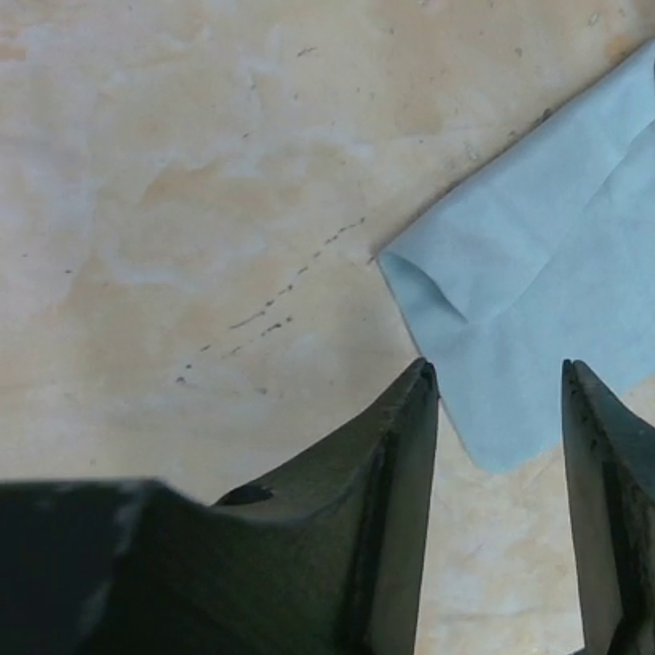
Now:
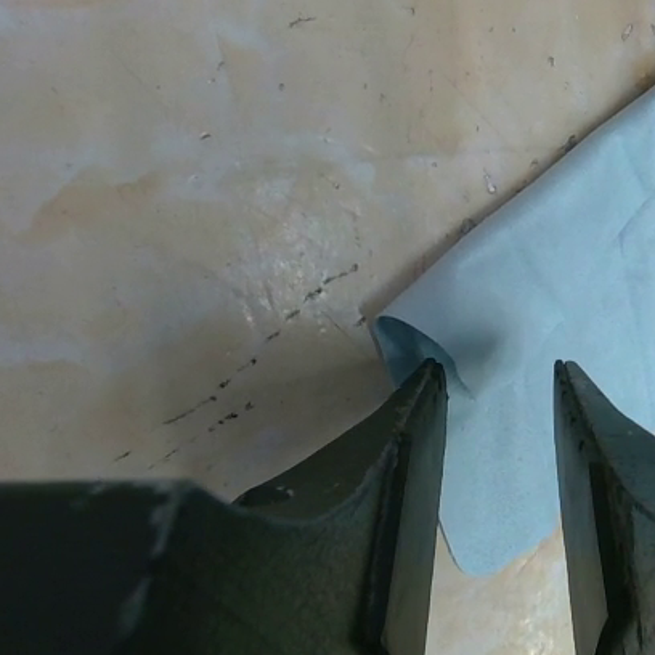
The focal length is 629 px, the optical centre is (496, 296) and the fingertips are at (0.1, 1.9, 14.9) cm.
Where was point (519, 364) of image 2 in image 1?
[512, 296]
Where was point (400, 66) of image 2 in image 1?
[385, 72]
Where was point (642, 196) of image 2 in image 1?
[619, 152]
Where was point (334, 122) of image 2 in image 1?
[337, 118]
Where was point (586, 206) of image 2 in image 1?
[562, 164]
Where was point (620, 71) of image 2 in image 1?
[591, 51]
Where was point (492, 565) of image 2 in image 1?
[507, 466]
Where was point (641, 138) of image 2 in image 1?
[611, 104]
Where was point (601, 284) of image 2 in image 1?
[590, 230]
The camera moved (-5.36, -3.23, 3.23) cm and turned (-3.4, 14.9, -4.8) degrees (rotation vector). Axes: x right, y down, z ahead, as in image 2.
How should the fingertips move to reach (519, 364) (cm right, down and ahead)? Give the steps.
In image 1: (512, 296)
Lens distortion: small
Corrected for the turn = (512, 296) rotated by (3.4, -14.9, 4.8) degrees = (347, 252)
Parallax in x = 347 - 519 = -172 px
Pixels from centre = 347 - 496 = -149 px
Depth = (focal length * move right - pixels from centre * move ahead) / parallax = (629 * (-5.36) - (-149) * 3.23) / (-172) = (-3371.44 - (-481.27)) / (-172) = -2890.17 / (-172) = 16.8 cm
Right of the camera = (x - centre x) * depth / focal length = (519 - 496) * 16.8 / 629 = 0.6 cm
Down from the camera = (y - centre y) * depth / focal length = (364 - 296) * 16.8 / 629 = 1.8 cm
From the fingertips = (right, down, depth) - fingertips = (0.6, 1.8, 16.8) - (0.1, 1.9, 14.9) = (0.5, -0.1, 1.9) cm
Between the fingers? maybe
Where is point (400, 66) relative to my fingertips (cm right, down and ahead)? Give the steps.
In image 1: (385, 72)
Lens distortion: small
Corrected for the turn = (385, 72) rotated by (3.4, -14.9, 4.8) degrees = (223, -9)
Parallax in x = 223 - 400 = -177 px
Pixels from centre = 223 - 496 = -273 px
Depth = (focal length * move right - pixels from centre * move ahead) / parallax = (629 * (-5.36) - (-273) * 3.23) / (-177) = (-3371.44 - (-881.79)) / (-177) = -2489.65 / (-177) = 14.1 cm
Right of the camera = (x - centre x) * depth / focal length = (400 - 496) * 14.1 / 629 = -2.2 cm
Down from the camera = (y - centre y) * depth / focal length = (66 - 296) * 14.1 / 629 = -5.2 cm
From the fingertips = (right, down, depth) - fingertips = (-2.2, -5.2, 14.1) - (0.1, 1.9, 14.9) = (-2.3, -7.1, -0.8) cm
Between the fingers? no
